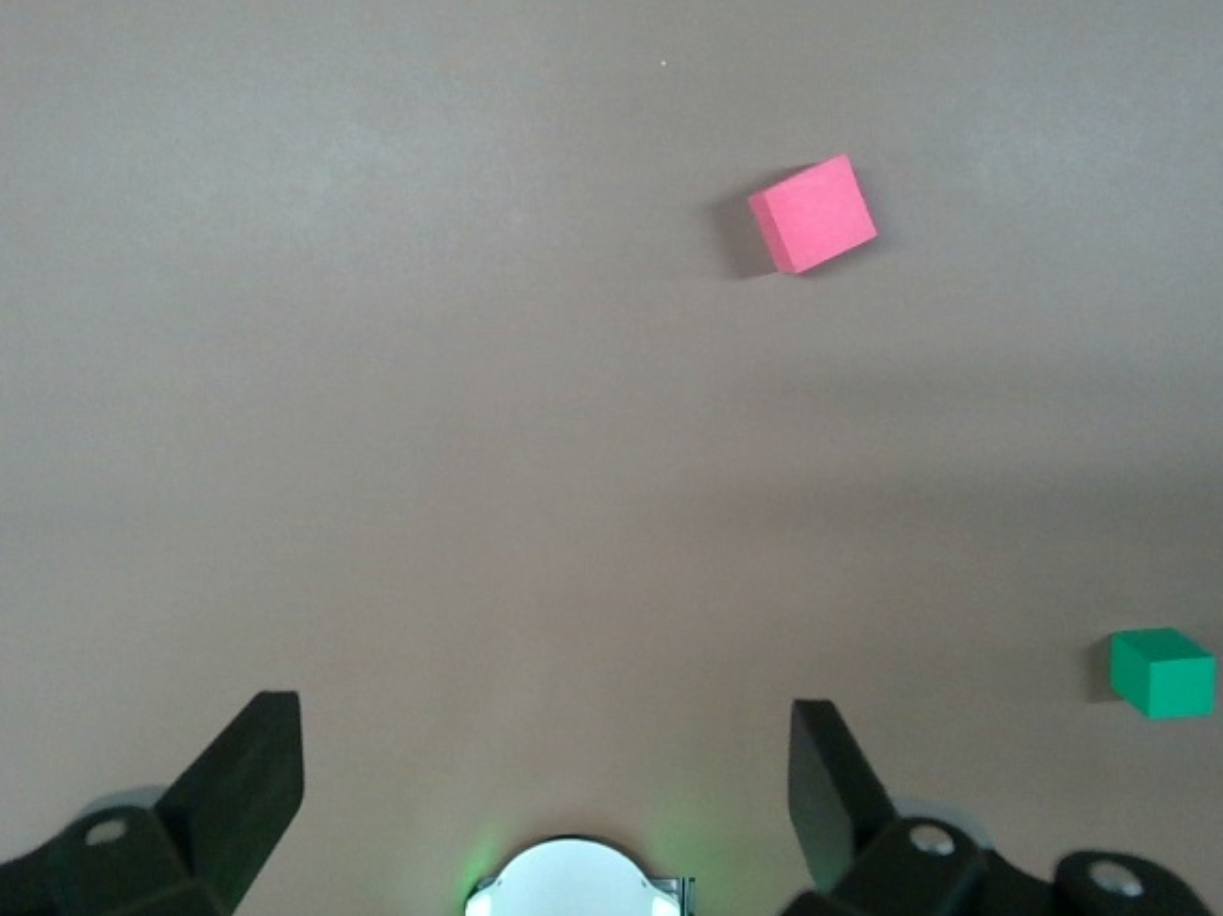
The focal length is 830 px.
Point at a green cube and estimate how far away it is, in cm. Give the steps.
Location: (1161, 670)
Endpoints: (1162, 629), (1162, 717)
Apparent size = 717 - 629 = 88 px
Actual size ~ 6.9 cm
Distance from the camera = focal length * actual size / apparent size = 830 * 6.9 / 88 = 65.1 cm
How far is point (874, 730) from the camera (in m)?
0.694
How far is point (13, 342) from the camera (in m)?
0.632
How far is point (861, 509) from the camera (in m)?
0.653
